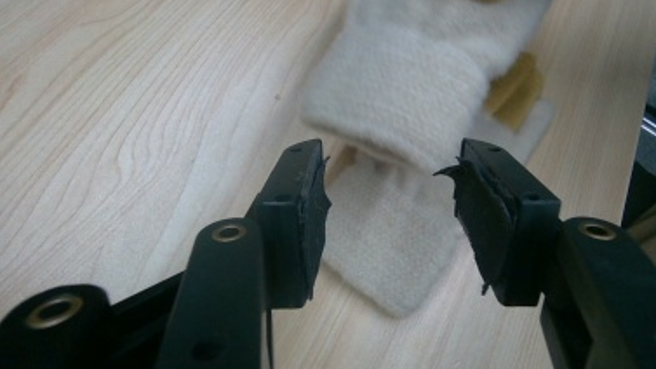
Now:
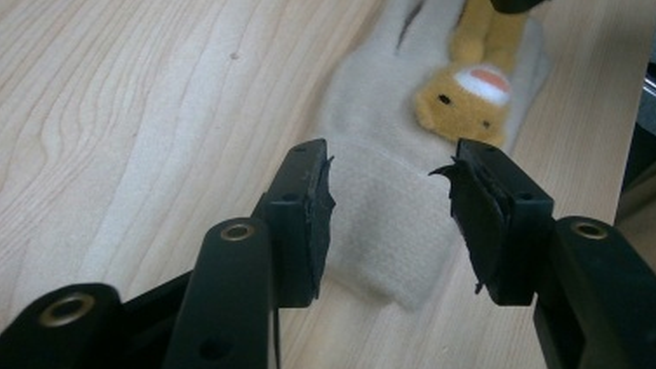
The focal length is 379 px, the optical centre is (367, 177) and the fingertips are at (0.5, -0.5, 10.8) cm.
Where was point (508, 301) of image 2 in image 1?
[515, 303]
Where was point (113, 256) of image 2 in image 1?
[170, 263]
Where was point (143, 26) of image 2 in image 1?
[204, 70]
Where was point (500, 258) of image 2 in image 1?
[506, 259]
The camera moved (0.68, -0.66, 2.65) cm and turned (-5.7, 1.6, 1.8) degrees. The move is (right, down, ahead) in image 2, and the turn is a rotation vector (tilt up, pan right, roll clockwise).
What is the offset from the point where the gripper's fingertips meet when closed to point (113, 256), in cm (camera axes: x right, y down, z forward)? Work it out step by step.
Same point in image 1: (170, 263)
Lens distortion: small
Without the rotation = (170, 263) rotated by (5.7, -1.6, -1.8) degrees = (162, 231)
Parallax in x = 162 - 113 = 49 px
Pixels from centre = 162 - 367 = -205 px
Depth = (focal length · move right - pixels from centre · move ahead) / parallax = (379 · 0.68 - (-205) · 2.65) / 49 = (257.72 - (-543.25)) / 49 = 800.97 / 49 = 16.3 cm
Right of the camera = (x - centre x) · depth / focal length = (113 - 367) · 16.3 / 379 = -10.9 cm
Down from the camera = (y - centre y) · depth / focal length = (256 - 177) · 16.3 / 379 = 3.4 cm
From the fingertips = (right, down, depth) - fingertips = (-10.9, 3.4, 16.3) - (0.5, -0.5, 10.8) = (-11.4, 3.9, 5.5) cm
Between the fingers? no
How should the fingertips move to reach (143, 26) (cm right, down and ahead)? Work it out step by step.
Same point in image 1: (204, 70)
Lens distortion: small
Without the rotation = (204, 70) rotated by (5.7, -1.6, -1.8) degrees = (181, 32)
Parallax in x = 181 - 143 = 38 px
Pixels from centre = 181 - 367 = -186 px
Depth = (focal length · move right - pixels from centre · move ahead) / parallax = (379 · 0.68 - (-186) · 2.65) / 38 = (257.72 - (-492.9)) / 38 = 750.62 / 38 = 19.8 cm
Right of the camera = (x - centre x) · depth / focal length = (143 - 367) · 19.8 / 379 = -11.7 cm
Down from the camera = (y - centre y) · depth / focal length = (26 - 177) · 19.8 / 379 = -7.9 cm
From the fingertips = (right, down, depth) - fingertips = (-11.7, -7.9, 19.8) - (0.5, -0.5, 10.8) = (-12.2, -7.4, 9.0) cm
Between the fingers? no
